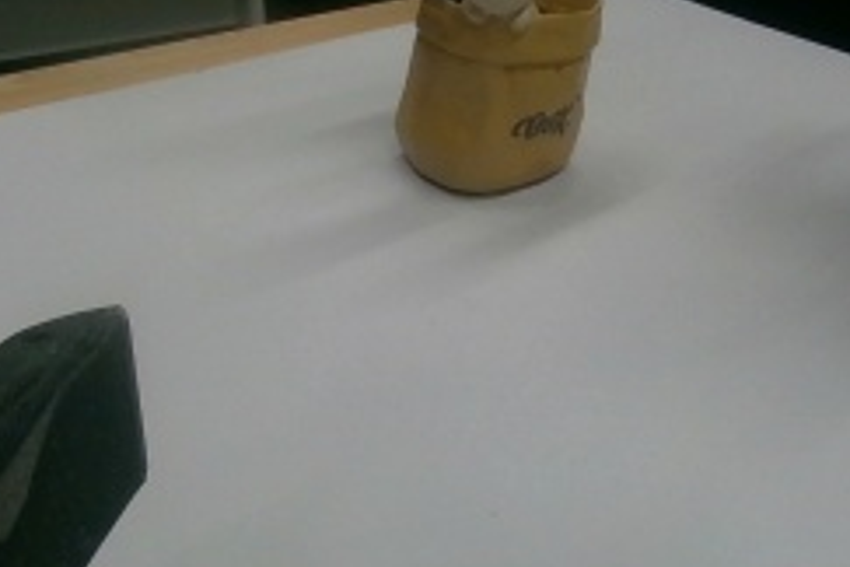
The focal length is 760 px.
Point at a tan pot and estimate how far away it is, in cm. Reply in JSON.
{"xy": [498, 78], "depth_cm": 29.9}
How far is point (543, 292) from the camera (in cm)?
28.2
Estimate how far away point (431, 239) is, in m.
0.305
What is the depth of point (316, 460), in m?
0.213
